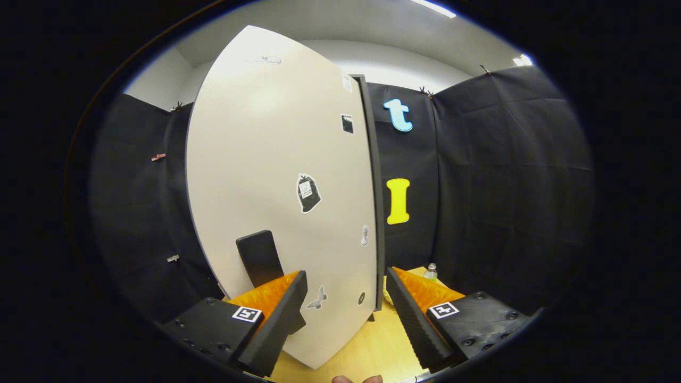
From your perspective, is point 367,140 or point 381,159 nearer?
point 367,140

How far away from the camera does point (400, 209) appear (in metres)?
1.097

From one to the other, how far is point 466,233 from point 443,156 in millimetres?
632

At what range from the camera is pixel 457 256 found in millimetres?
997

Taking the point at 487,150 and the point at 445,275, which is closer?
the point at 487,150

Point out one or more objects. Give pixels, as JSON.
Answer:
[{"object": "small clear bottle", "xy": [431, 272]}, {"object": "white shoe cabinet door", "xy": [276, 175]}, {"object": "black cloth wall", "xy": [505, 186]}, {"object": "black block-shaped handle", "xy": [259, 256]}]

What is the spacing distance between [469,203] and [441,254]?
51.0 cm

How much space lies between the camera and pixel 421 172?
109.4 cm

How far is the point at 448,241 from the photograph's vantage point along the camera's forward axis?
1073 mm

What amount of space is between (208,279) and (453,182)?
1.786 meters

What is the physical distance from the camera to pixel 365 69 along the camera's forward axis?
96.5 cm

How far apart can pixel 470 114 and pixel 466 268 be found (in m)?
1.182

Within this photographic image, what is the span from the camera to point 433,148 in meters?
1.089

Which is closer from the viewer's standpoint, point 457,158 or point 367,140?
point 367,140

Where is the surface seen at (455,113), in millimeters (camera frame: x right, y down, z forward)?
(755, -665, 868)

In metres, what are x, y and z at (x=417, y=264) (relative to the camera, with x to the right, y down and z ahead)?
(0.584, 0.595, 1.201)

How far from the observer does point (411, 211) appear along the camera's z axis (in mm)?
1117

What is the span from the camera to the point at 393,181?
1063mm
